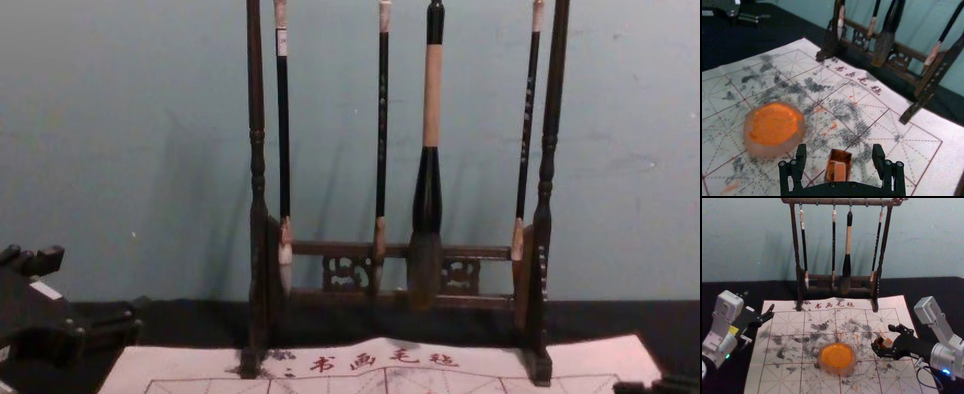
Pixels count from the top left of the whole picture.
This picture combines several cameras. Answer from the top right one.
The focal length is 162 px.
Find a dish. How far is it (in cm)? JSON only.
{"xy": [764, 152], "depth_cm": 22.0}
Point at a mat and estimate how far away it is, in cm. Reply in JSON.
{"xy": [906, 140], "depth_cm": 26.2}
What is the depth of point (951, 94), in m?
0.350
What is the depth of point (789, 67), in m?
0.388
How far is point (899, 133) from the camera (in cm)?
27.1
